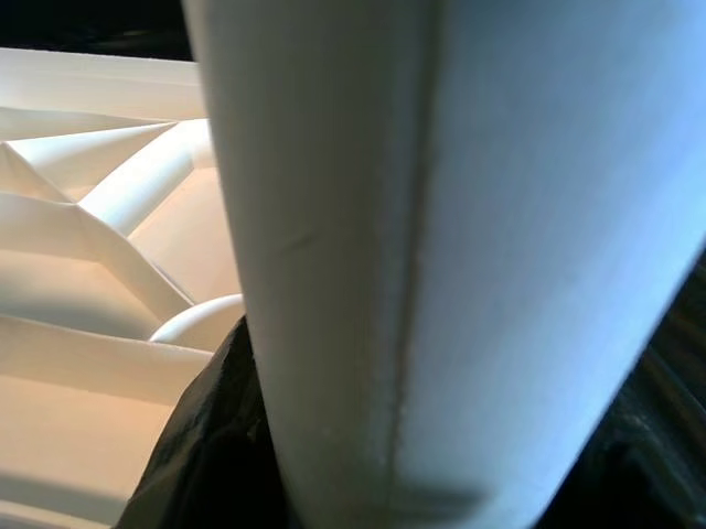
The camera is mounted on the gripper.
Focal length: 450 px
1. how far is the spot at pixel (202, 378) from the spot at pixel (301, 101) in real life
I'd say 1.8 inches.
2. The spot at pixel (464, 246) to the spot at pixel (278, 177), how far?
Somewhere around 0.9 inches.
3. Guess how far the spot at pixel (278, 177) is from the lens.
About 1.9 inches.
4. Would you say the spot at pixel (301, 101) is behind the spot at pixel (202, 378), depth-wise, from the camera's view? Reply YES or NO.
NO
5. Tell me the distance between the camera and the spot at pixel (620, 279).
I'd say 2.1 inches.
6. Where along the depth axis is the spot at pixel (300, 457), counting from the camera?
Somewhere near 2.3 inches.
